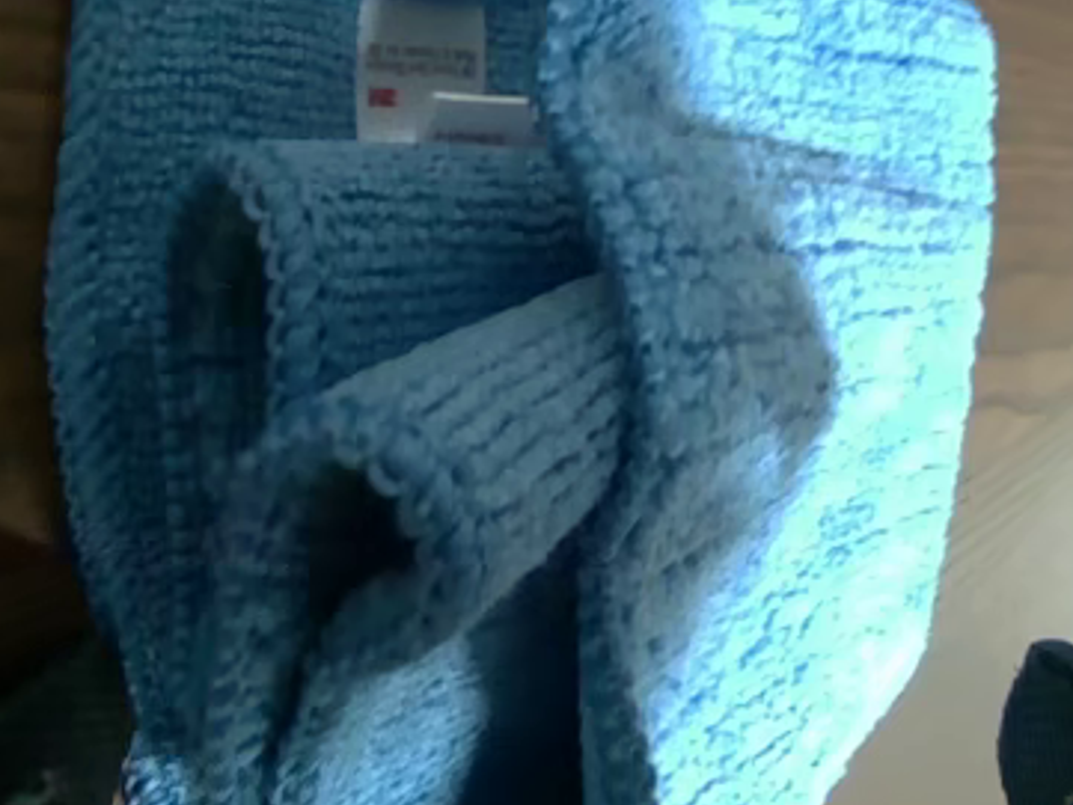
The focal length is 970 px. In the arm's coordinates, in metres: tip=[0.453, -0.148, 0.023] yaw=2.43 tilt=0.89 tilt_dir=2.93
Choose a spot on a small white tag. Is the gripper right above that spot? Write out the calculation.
Small white tag: pixel (417, 37)
Spot straight below the gripper: (545, 681)
Offset right in the image ≈ 0.007 m (measured in the arm's xy plane; from this camera angle, the point appears left of the landing spot)
Offset up in the image ≈ 0.068 m
Image right, in the arm's axes = (cos(yaw), sin(yaw)) = (cos(2.43), sin(2.43)) = (-0.757, 0.653)
Image up, in the arm's axes = (-sin(yaw), cos(yaw)) = (-0.653, -0.757)
Move = offset right · image right + offset up · image up = 0.007 · (-0.757, 0.653) + 0.068 · (-0.653, -0.757) = (-0.050, -0.047) m
Goal = tip + move = (0.453, -0.148) + (-0.050, -0.047) = (0.403, -0.195) m
Distance to move = √((-0.050)² + (-0.047)²) = 0.069 m
Lined up (within 0.02 m)? 0.069 ≥ 0.02, so no
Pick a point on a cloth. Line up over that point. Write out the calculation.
Cloth: pixel (509, 408)
Spot straight below the gripper: (545, 681)
Offset right in the image ≈ -0.017 m
Offset up in the image ≈ 0.030 m
Image right, in the arm's axes = (cos(yaw), sin(yaw)) = (cos(2.43), sin(2.43)) = (-0.757, 0.653)
Image up, in the arm's axes = (-sin(yaw), cos(yaw)) = (-0.653, -0.757)
Move = offset right · image right + offset up · image up = -0.017 · (-0.757, 0.653) + 0.030 · (-0.653, -0.757) = (-0.007, -0.034) m
Goal = tip + move = (0.453, -0.148) + (-0.007, -0.034) = (0.446, -0.182) m
Distance to move = √((-0.007)² + (-0.034)²) = 0.035 m
Lined up before moving (within 0.02 m)? 0.035 ≥ 0.02, so no
